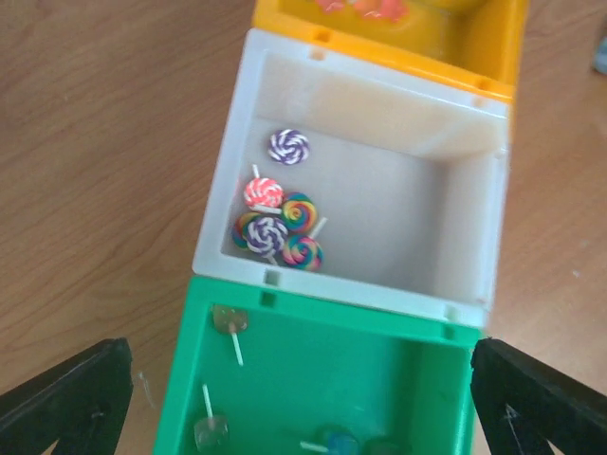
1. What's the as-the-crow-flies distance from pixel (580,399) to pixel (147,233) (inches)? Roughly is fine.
9 in
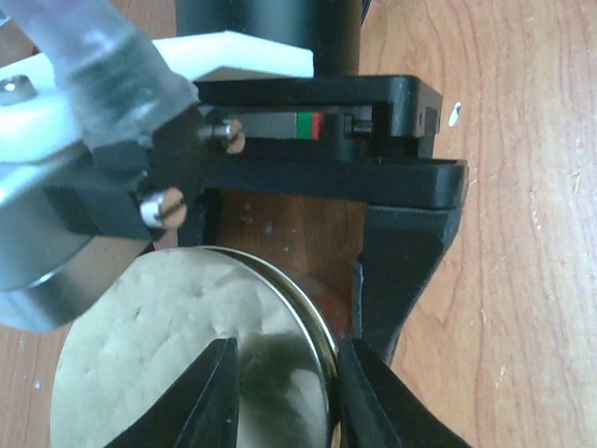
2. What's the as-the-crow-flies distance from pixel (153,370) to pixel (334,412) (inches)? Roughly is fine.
2 in
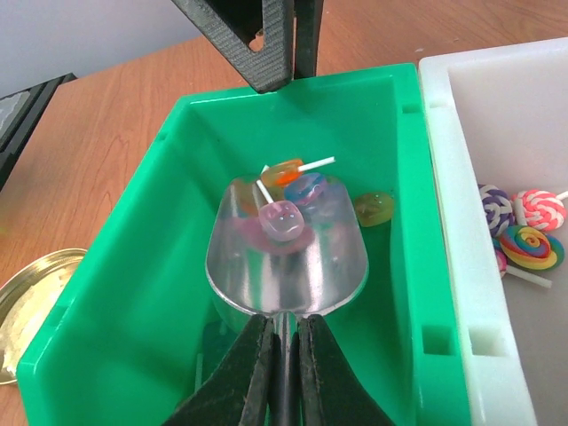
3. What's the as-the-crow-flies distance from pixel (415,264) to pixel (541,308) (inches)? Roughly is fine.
4 in
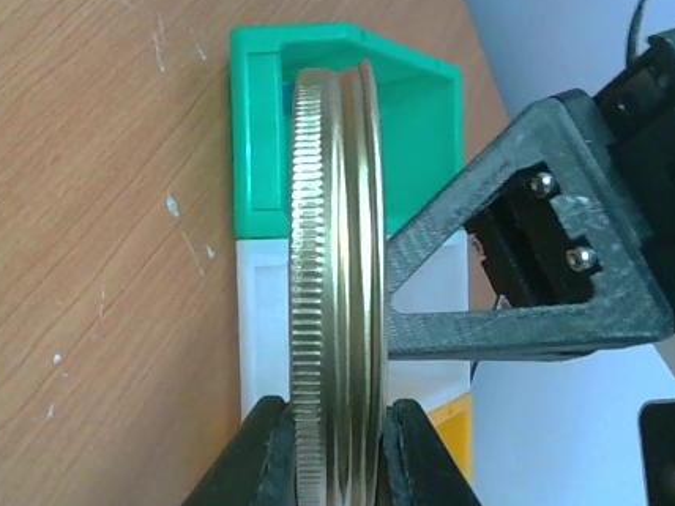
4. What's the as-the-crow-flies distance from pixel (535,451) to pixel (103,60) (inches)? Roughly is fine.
20 in
